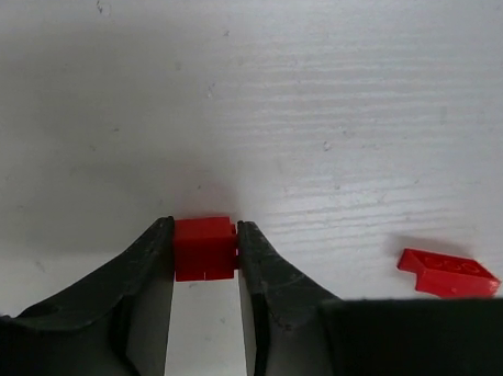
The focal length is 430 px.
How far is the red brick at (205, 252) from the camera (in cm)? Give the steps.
True size ≈ 2.2 cm
Edges: (203, 217), (207, 279)
Apparent size = √((207 − 203)² + (279 − 217)²) = 62 px
Distance = focal length × true size / apparent size = 430 × 2.2 / 62 = 15.3 cm
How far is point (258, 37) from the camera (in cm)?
13.6
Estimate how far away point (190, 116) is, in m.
0.144
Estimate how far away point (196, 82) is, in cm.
14.0
